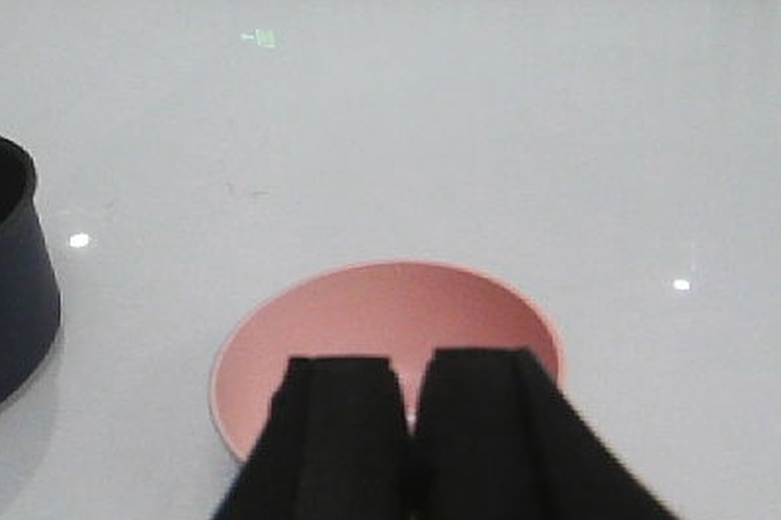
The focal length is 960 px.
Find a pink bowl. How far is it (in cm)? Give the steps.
Position in the image: (401, 311)
Edges: (212, 380), (538, 309)
Apparent size = sqrt((538 - 212)**2 + (380 - 309)**2) = 334 px
Actual size ~ 13.6 cm
Depth = focal length * actual size / apparent size = 960 * 13.6 / 334 = 39.1 cm
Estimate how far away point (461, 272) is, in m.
0.422
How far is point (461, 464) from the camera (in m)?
0.096
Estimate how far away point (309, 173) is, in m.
0.627
